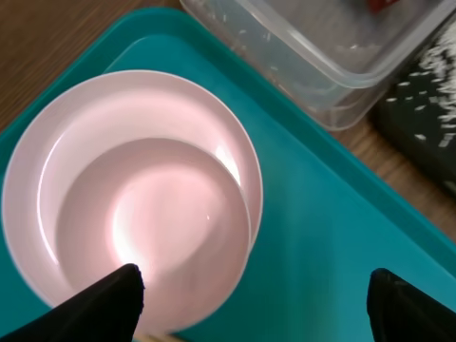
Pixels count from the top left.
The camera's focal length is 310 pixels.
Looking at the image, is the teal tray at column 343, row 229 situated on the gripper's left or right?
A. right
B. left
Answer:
A
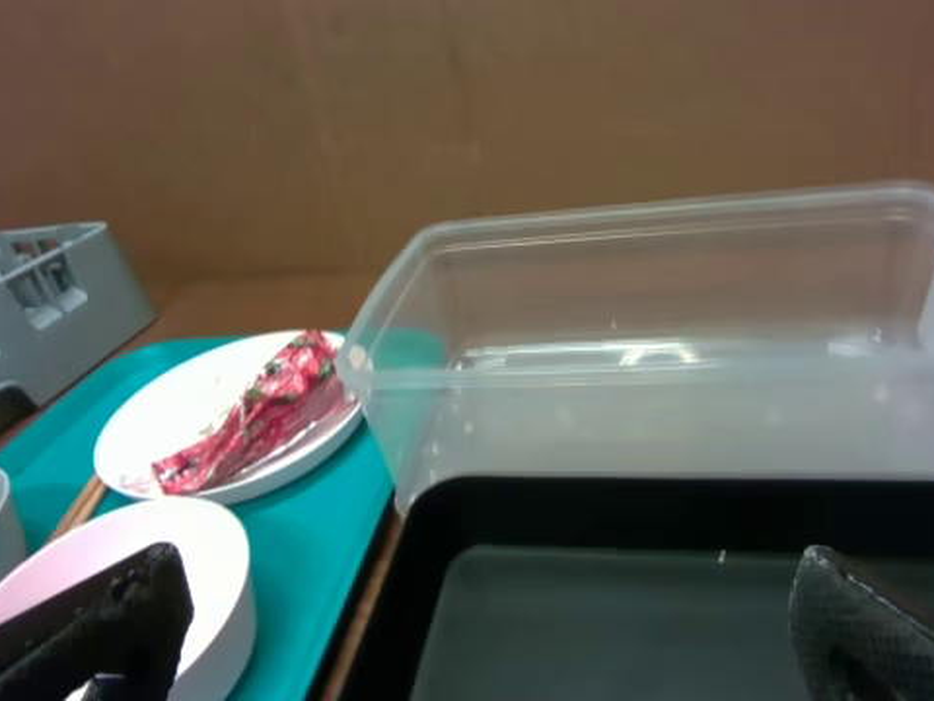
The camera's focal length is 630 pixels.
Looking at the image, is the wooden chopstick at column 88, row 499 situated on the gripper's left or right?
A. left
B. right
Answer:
A
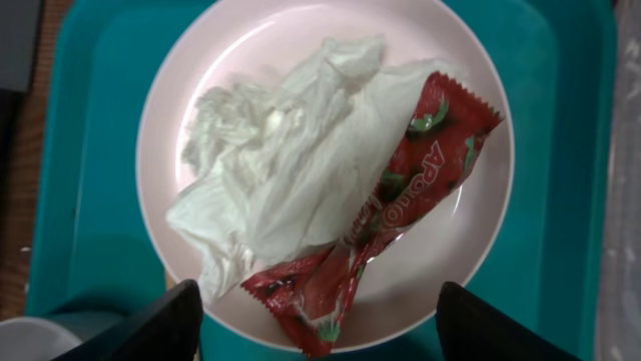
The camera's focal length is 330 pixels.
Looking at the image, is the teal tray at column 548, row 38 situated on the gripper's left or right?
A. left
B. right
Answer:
B
